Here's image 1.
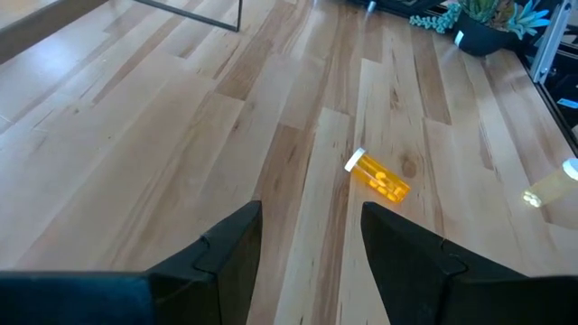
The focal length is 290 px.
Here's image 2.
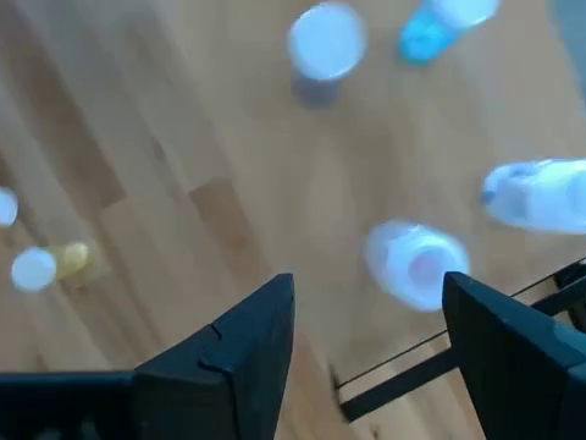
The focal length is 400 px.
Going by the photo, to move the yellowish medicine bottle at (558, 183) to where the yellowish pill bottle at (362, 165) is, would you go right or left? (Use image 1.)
left
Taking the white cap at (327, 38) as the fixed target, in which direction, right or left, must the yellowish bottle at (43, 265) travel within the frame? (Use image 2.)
right
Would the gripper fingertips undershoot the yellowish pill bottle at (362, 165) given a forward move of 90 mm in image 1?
yes
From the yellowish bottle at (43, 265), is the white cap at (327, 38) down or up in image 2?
up
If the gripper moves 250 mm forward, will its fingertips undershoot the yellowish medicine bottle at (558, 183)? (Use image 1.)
no
